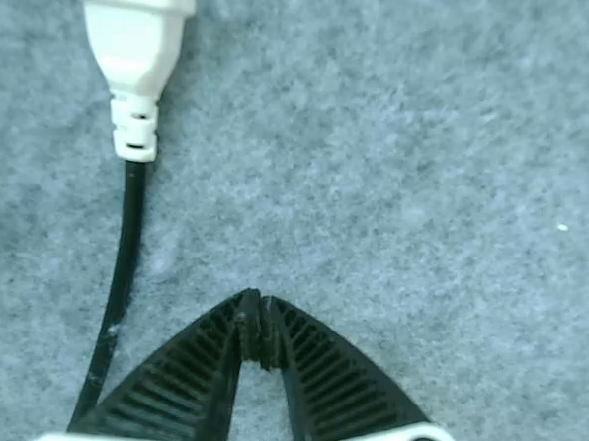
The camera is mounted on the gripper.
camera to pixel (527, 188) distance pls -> ~115 mm
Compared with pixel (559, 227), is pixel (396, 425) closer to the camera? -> Yes
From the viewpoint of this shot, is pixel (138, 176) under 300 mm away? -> Yes
